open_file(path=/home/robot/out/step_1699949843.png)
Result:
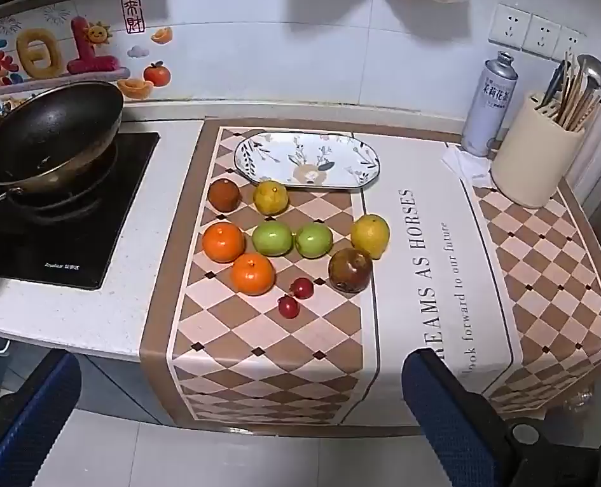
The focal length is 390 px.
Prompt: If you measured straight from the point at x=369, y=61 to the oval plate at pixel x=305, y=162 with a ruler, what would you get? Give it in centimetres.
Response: 26.4

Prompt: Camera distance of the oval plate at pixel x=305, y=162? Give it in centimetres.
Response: 75.7

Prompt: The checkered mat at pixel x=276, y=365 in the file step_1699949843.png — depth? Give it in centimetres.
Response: 51.2

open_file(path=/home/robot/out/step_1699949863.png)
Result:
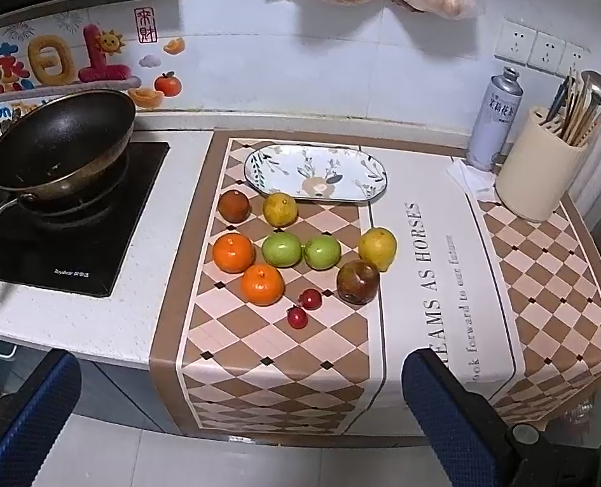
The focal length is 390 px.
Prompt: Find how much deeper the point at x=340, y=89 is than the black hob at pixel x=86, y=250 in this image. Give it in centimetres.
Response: 19.1

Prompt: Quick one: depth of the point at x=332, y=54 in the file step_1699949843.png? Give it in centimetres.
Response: 74.1

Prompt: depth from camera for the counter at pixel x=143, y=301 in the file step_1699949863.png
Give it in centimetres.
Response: 56.6

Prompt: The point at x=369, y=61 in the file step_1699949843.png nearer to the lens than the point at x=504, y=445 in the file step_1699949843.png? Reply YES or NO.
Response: NO

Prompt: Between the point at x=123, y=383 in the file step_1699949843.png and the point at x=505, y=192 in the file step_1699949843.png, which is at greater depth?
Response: point at x=505, y=192 in the file step_1699949843.png

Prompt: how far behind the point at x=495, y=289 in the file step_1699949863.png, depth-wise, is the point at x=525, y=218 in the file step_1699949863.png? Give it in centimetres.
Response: 11.6

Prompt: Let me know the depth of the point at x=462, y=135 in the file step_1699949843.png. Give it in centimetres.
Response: 85.5

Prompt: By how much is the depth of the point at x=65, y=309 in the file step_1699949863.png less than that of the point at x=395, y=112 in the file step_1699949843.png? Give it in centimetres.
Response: 30.6

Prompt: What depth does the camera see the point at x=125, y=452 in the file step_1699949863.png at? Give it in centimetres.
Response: 107.1

